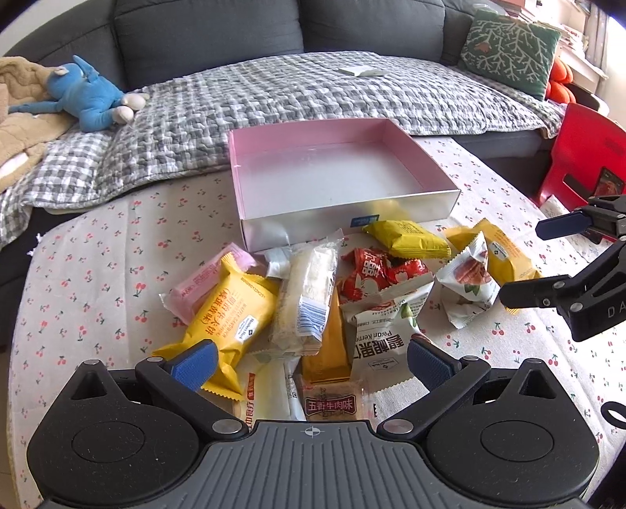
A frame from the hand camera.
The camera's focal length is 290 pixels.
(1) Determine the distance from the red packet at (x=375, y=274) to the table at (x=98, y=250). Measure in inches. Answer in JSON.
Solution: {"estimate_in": 13.4}
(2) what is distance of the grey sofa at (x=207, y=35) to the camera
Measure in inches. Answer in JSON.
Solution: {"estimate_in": 23.2}
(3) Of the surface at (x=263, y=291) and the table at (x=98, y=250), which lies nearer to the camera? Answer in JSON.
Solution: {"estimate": "surface at (x=263, y=291)"}
